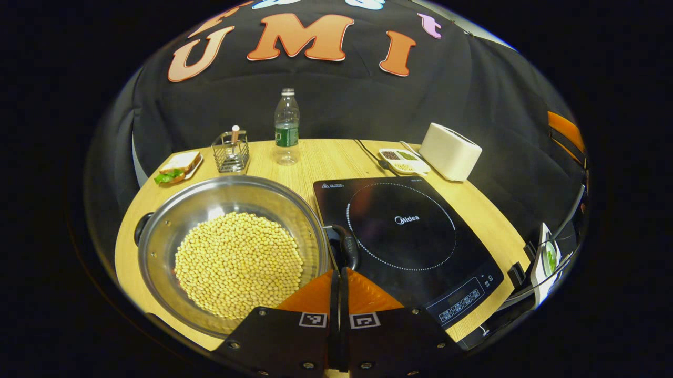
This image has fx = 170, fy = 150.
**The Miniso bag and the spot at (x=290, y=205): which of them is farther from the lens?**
not in this picture

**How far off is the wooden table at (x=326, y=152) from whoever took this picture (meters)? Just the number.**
0.514

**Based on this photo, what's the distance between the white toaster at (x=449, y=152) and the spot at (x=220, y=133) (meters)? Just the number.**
0.860

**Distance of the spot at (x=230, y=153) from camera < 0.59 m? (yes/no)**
yes

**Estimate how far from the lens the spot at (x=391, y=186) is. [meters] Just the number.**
0.318

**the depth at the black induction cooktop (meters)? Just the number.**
0.231

